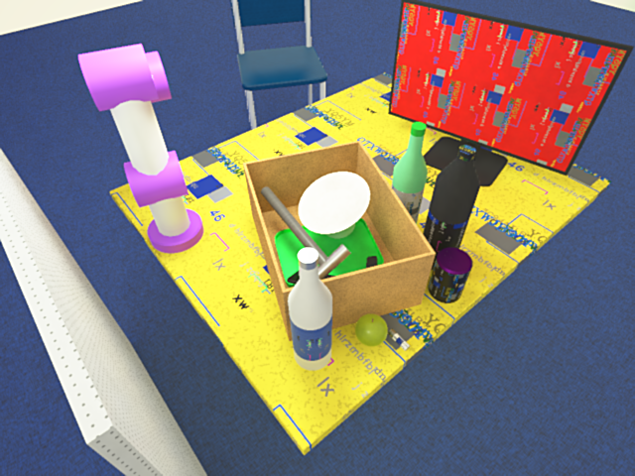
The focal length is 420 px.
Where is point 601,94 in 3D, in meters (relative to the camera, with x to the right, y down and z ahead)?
(0.643, -0.324, 0.957)

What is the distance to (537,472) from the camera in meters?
1.31

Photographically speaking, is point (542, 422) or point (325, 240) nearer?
point (325, 240)

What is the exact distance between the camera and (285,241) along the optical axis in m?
1.06

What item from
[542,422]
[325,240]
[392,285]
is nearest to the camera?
[392,285]

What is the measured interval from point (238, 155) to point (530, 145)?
0.84 meters

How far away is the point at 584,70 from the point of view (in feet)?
3.12

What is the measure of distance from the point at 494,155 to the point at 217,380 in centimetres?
121.0

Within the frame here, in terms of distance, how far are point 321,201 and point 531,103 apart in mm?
586

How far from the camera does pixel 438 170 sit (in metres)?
1.26

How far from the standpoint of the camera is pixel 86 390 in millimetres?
344

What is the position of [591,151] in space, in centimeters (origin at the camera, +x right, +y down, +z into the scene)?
(159.3, -50.4, 245.6)

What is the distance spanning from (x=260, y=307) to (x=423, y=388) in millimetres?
849

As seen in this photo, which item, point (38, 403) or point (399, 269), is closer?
point (399, 269)

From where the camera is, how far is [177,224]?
101.9 cm

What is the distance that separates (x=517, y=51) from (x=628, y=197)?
163.7 cm

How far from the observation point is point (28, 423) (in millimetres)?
1438

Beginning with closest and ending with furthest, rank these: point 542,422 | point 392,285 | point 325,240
point 392,285 → point 325,240 → point 542,422

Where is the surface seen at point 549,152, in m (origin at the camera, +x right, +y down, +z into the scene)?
(0.606, -0.225, 1.107)

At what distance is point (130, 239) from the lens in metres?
2.03

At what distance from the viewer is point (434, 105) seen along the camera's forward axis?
122.8cm

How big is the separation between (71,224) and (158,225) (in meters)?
1.36

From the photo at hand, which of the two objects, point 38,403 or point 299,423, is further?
point 38,403
